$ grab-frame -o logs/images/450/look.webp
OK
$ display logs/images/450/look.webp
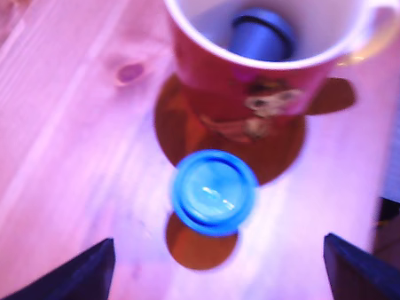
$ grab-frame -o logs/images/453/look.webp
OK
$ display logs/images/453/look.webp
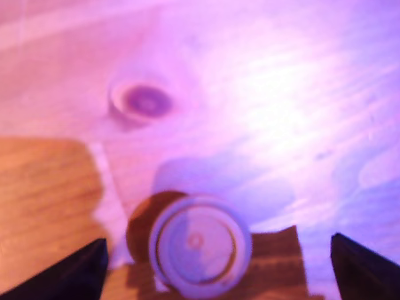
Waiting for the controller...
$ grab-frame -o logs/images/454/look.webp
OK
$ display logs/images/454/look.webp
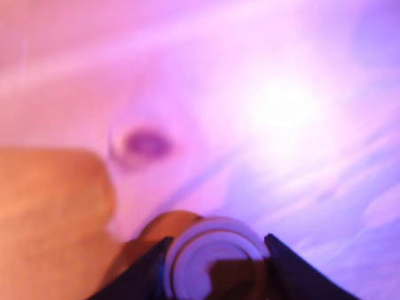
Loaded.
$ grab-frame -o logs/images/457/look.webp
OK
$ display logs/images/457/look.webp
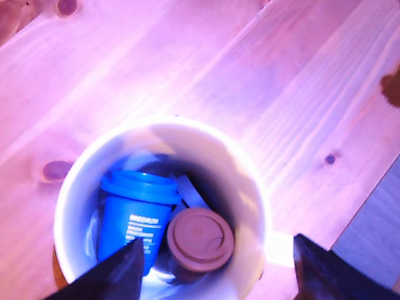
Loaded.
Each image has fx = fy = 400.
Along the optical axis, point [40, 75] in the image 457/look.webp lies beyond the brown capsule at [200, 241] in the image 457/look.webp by 2 in.
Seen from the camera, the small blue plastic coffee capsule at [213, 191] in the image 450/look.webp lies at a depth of 6 in.
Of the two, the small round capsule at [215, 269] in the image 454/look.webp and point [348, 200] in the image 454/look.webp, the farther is point [348, 200] in the image 454/look.webp.
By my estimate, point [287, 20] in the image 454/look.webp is 6 in from the camera.
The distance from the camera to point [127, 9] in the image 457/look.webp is 10 in.
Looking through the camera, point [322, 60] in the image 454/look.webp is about 6 in away.
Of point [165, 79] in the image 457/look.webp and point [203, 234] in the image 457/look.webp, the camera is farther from point [165, 79] in the image 457/look.webp.
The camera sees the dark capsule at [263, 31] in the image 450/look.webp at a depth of 8 in.
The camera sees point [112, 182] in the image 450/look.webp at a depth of 8 in.
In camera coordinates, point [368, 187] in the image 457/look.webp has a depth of 10 in.
